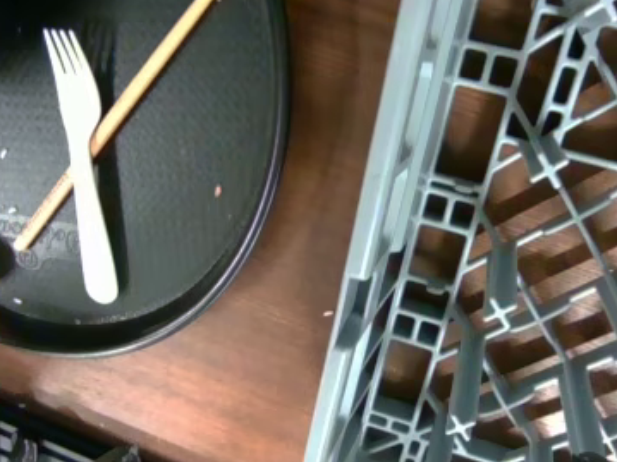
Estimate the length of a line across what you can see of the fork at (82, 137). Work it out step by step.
Physical span: about 16.0 cm
Edges: (65, 31), (110, 301)
Apparent span = sqrt((110 - 65)^2 + (301 - 31)^2) = 274 px
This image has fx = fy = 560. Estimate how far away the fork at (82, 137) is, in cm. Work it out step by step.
Distance = focal length * physical span / apparent span = 560 * 16.0 / 274 = 32.7 cm
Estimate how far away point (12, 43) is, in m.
0.318
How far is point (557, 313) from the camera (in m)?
0.272
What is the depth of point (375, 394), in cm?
32.3
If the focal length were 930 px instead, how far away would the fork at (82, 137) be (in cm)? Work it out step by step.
Distance = focal length * physical span / apparent span = 930 * 16.0 / 274 = 54.3 cm
